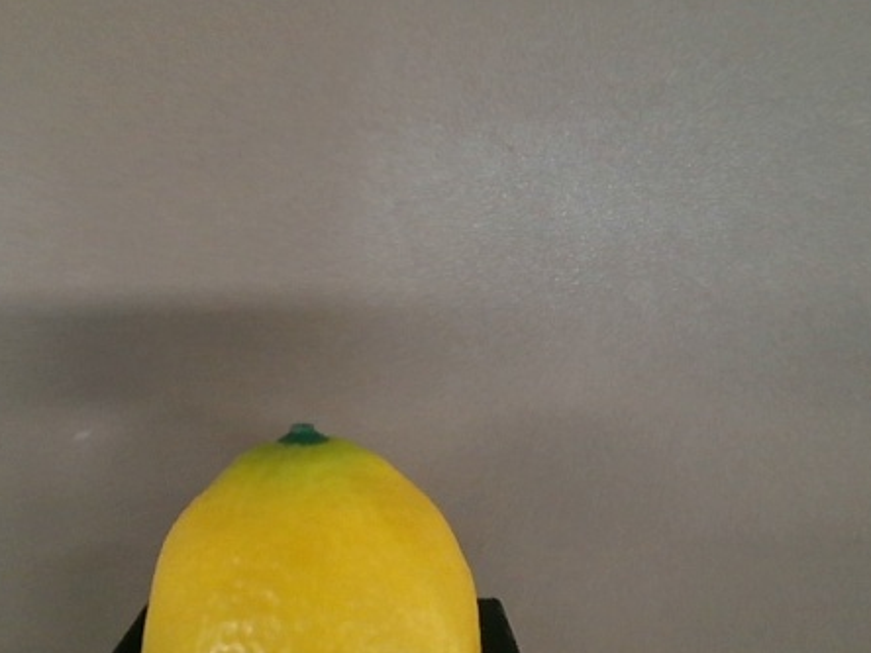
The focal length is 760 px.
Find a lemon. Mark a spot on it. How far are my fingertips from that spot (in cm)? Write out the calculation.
Where the fingertips would meet: at (321, 634), depth ≈ 16.4 cm
Lemon: at (312, 650), depth ≈ 11.2 cm
Ahead = object depth - fingertip depth = 11.2 - 16.4 = -5.2 cm
Right of the fingertips ≈ 0.2 cm
Down from the fingertips ≈ -1.6 cm
Straight-line distance = √(ahead² + right² + down²) = √((-5.2)² + 0.2² + (-1.6)²) = 5.4 cm
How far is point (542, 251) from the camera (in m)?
0.208
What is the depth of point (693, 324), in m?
0.210
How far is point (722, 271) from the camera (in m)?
0.208
